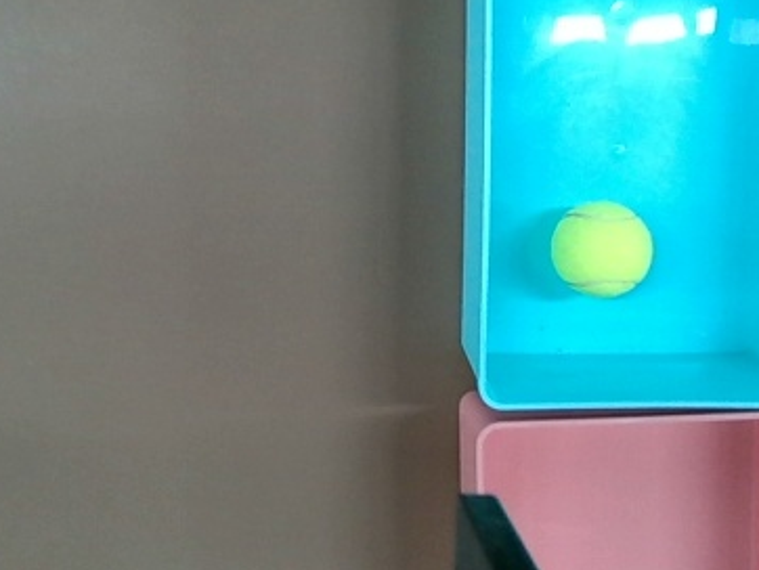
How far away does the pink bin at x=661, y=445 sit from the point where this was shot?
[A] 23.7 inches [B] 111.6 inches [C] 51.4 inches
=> A
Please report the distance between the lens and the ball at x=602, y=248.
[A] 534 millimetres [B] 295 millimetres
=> A
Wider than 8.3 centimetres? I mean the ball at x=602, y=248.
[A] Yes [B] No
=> B
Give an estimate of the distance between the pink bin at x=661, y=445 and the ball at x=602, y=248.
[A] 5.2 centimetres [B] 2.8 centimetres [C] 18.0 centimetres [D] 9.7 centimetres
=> C
